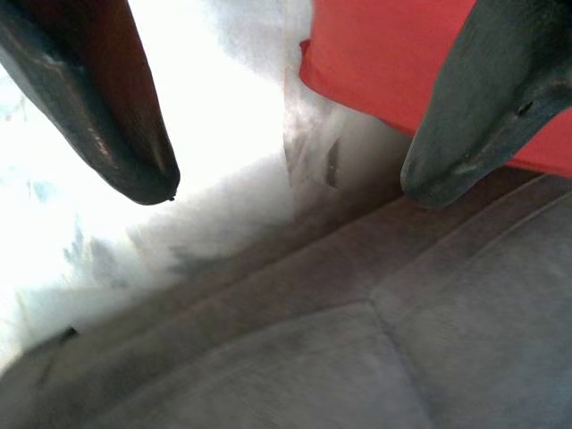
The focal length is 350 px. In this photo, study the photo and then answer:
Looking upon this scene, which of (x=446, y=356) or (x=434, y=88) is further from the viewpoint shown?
(x=446, y=356)

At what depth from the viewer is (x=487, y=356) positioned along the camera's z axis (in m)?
0.369

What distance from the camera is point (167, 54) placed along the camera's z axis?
57.8cm

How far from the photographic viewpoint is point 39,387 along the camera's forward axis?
48.6 cm

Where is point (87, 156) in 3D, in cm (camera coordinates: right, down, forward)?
(-3.9, -1.1, 6.7)

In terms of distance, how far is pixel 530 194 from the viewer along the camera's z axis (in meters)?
0.409

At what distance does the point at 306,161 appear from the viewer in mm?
700

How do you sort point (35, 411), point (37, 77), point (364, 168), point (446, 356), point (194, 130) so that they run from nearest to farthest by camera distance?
point (37, 77) → point (446, 356) → point (35, 411) → point (194, 130) → point (364, 168)

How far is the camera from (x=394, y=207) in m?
0.501

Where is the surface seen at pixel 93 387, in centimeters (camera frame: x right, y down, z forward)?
(-23.9, 21.4, 42.5)

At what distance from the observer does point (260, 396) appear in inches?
14.41

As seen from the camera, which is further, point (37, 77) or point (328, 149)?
point (328, 149)

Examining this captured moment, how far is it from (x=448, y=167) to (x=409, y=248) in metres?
0.361

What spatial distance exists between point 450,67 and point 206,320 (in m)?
0.429

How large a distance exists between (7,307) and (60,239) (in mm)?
188

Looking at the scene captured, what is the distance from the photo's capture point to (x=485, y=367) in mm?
372

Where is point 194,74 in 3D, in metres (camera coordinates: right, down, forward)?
(-0.162, -0.237, 0.598)

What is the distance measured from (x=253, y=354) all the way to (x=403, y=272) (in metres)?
0.191

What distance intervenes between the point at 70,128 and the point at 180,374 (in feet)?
1.281

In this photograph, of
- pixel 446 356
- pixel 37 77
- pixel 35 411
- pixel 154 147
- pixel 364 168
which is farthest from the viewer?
pixel 364 168

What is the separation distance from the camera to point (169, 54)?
57.8 cm

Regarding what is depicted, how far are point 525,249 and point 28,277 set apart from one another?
32.26 inches

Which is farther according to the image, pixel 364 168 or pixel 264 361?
pixel 364 168
